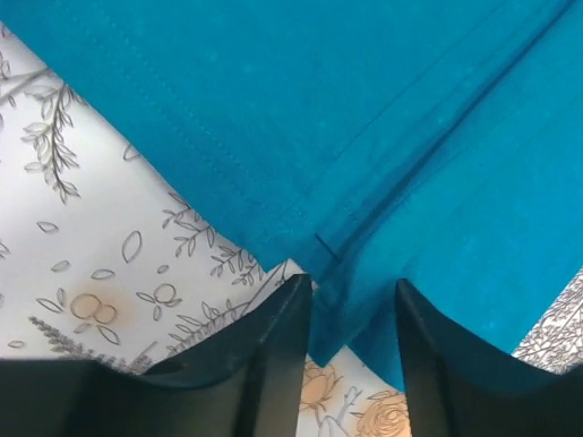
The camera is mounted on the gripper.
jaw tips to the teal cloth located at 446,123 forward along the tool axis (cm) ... 4.5
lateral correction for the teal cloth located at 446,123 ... right
